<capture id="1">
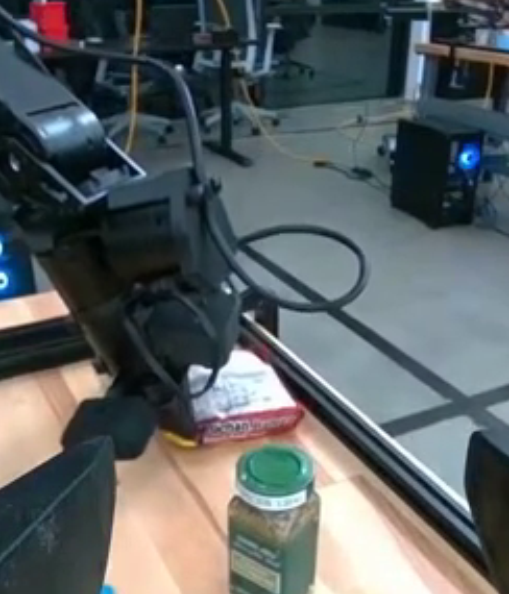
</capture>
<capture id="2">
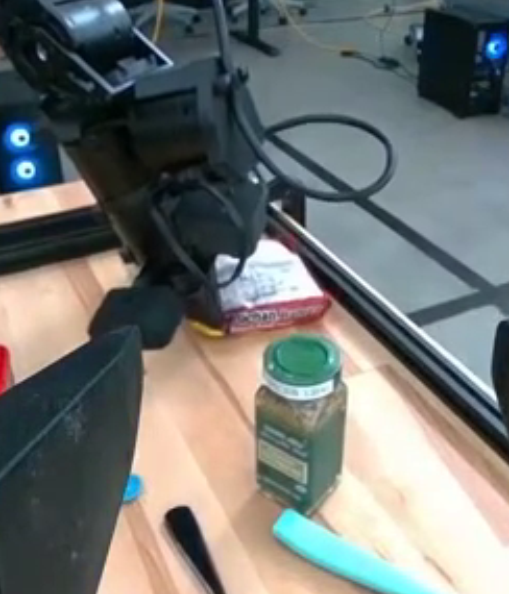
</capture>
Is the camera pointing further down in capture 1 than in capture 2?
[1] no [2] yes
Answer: [1] no
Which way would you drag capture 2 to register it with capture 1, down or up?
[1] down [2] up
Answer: [1] down
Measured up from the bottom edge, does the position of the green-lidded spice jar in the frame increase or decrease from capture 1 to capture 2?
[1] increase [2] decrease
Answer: [1] increase
